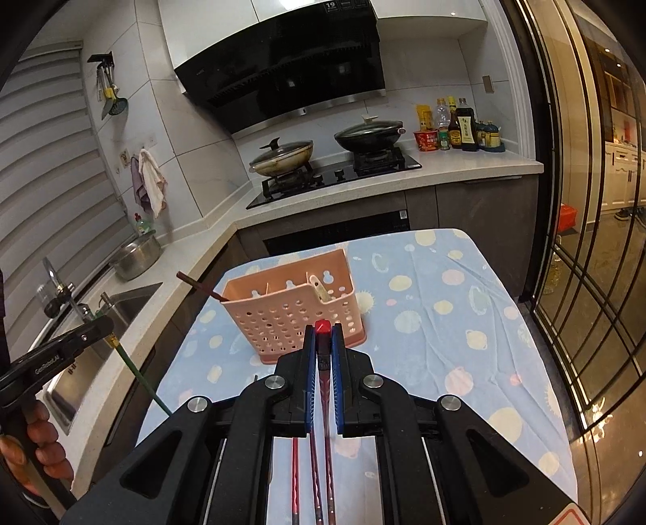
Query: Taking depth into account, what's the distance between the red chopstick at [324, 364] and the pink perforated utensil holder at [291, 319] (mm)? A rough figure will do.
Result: ~233 millimeters
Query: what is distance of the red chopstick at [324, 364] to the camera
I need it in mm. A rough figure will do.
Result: ~117 millimeters
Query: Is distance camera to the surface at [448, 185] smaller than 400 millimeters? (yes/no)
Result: no
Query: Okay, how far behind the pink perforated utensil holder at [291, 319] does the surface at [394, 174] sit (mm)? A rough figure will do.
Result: ~530 millimeters
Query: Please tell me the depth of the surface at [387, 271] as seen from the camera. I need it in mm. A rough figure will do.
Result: ~519 millimeters
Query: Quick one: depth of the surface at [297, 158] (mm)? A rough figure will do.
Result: ~1037 millimeters
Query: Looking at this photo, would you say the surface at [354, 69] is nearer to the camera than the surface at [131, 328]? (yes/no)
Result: no
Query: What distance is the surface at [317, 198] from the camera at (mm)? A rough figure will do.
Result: ~888 millimeters
